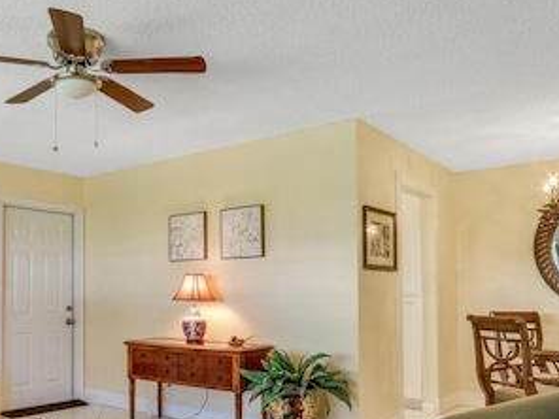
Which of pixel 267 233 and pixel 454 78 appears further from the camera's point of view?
pixel 267 233

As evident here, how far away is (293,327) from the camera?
4.44 metres

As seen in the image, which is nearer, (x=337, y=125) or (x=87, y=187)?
(x=337, y=125)

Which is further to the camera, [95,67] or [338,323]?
[338,323]

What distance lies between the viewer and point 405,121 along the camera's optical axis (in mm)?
4421

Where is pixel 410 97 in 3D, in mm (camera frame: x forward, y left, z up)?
(3888, -783, 680)

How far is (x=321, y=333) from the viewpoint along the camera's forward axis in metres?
4.29

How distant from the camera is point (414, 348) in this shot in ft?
18.9

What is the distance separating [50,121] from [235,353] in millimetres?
2124

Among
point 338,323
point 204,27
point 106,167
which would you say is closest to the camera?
point 204,27

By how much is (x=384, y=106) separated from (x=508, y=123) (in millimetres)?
1063

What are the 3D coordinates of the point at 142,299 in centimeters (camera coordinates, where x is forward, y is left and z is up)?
(527, 130, -85)

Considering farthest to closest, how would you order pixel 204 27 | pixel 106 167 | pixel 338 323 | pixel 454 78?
1. pixel 106 167
2. pixel 338 323
3. pixel 454 78
4. pixel 204 27

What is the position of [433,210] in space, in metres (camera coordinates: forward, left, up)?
(5.73, -1.39, -0.04)

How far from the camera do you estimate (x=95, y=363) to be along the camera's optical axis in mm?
5479

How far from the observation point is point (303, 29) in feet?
9.34

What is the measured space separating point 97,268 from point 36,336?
2.95 ft

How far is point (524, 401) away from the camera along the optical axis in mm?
2529

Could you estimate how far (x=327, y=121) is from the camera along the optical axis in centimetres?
434

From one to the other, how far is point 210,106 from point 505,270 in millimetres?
3475

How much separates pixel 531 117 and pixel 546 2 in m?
1.79

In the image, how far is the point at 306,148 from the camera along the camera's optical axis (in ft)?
14.8

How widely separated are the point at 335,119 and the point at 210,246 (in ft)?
4.89
